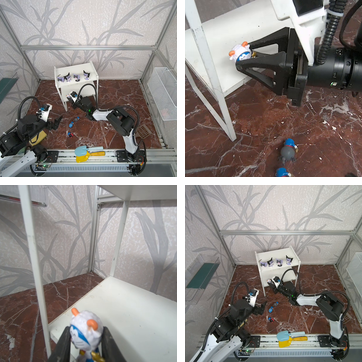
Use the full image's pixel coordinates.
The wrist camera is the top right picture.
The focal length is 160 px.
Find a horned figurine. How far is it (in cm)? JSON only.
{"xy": [240, 53], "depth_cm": 23.2}
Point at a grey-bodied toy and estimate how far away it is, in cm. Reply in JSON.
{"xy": [287, 152], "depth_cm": 33.8}
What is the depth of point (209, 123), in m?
0.406
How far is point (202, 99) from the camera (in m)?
0.446
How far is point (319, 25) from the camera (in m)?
0.173
